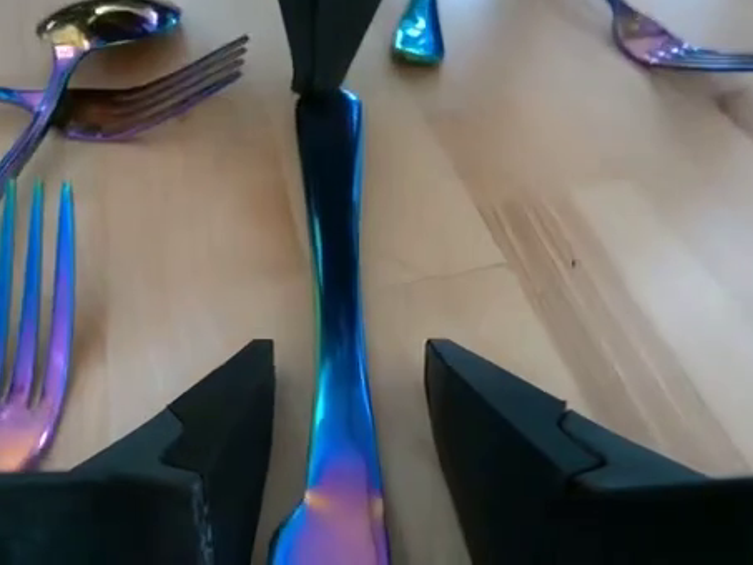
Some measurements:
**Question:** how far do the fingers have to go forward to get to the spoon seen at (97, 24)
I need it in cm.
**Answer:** 10.0 centimeters

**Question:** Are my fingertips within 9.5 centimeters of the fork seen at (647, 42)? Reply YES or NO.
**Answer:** NO

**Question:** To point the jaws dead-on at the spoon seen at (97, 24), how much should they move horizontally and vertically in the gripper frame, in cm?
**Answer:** 8.2 centimeters left and 7.2 centimeters up

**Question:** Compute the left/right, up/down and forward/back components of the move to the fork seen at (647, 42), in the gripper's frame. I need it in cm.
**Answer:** 10.8 centimeters right, 6.7 centimeters up and 10.8 centimeters forward

